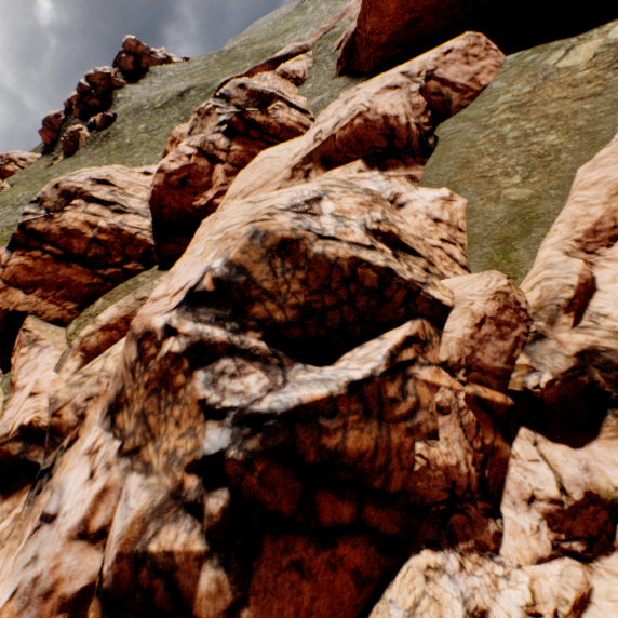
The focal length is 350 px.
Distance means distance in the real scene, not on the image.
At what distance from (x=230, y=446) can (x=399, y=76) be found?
22.1m

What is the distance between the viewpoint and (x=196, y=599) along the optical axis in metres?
6.28

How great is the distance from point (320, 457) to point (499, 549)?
14.1 feet

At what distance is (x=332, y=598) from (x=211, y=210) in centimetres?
2284

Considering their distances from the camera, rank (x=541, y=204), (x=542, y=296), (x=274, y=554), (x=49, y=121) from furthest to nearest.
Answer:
1. (x=49, y=121)
2. (x=541, y=204)
3. (x=542, y=296)
4. (x=274, y=554)

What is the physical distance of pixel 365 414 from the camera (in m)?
7.05

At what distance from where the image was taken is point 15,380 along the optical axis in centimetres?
2127

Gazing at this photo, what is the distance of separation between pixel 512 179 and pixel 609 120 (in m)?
4.73

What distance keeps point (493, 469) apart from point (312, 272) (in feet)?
19.9

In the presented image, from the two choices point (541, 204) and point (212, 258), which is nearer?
point (212, 258)

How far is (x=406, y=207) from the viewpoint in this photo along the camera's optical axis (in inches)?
584

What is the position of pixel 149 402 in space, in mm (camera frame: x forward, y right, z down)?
(7761, -3517, 2053)

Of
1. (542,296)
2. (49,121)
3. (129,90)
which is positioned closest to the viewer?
(542,296)

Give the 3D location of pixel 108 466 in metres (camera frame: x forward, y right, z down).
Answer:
(7.78, -4.40, 3.44)

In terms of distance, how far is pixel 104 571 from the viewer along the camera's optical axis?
653 cm

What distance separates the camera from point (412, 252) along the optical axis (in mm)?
10642

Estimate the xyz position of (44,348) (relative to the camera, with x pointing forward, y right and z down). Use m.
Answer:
(22.03, -16.60, 2.45)

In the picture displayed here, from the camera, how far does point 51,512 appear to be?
759cm

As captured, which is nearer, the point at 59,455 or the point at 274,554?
the point at 274,554

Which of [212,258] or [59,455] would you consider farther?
[59,455]

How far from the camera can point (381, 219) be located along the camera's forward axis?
10.7 m

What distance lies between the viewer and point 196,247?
35.8 feet

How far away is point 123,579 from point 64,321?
23.2 metres
